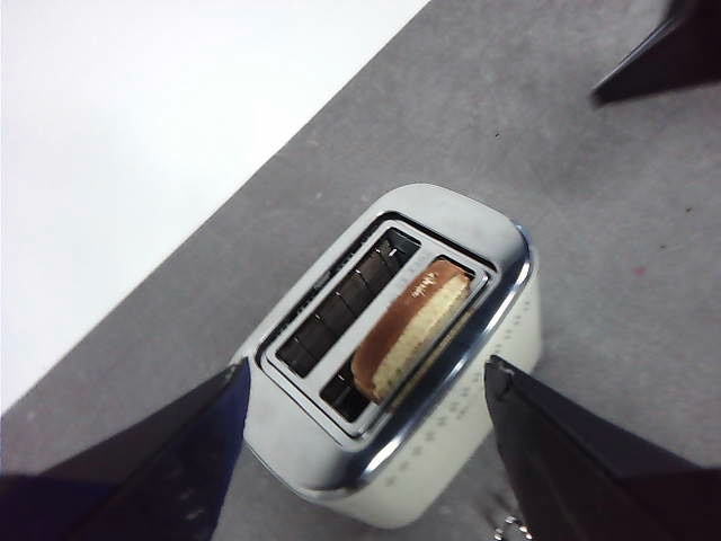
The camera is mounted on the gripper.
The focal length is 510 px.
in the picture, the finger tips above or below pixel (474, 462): Above.
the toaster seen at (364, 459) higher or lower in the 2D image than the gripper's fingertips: Lower.
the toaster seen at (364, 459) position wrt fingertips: Left: 0.3 cm / down: 15.6 cm / forward: 15.0 cm.
